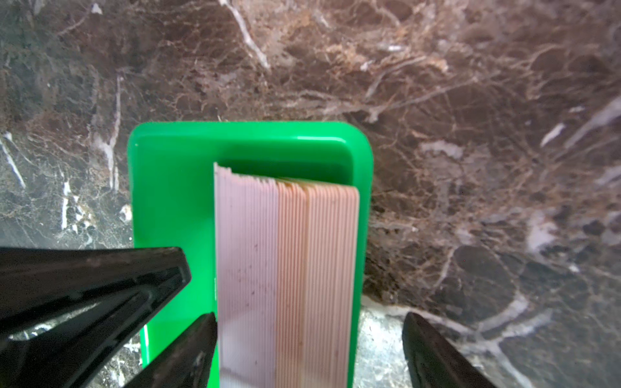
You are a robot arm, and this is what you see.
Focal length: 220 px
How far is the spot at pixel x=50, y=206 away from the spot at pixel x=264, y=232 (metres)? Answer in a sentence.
Going straight from the spot at pixel x=50, y=206 to the spot at pixel x=264, y=232 covers 0.224m.
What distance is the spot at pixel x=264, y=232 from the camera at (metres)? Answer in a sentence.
The spot at pixel x=264, y=232 has a depth from the camera of 0.072m.
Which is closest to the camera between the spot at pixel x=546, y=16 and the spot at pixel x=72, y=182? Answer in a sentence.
Between the spot at pixel x=72, y=182 and the spot at pixel x=546, y=16, the nearer to the camera turns out to be the spot at pixel x=546, y=16.
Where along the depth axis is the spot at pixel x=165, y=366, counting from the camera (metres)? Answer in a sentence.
The distance between the lens and the spot at pixel x=165, y=366 is 0.064m.
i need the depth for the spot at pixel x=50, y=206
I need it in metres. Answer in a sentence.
Measured from the camera, the spot at pixel x=50, y=206 is 0.178m away.
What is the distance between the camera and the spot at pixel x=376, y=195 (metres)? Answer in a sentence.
The spot at pixel x=376, y=195 lies at roughly 0.100m from the camera.
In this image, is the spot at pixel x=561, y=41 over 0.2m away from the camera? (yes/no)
No
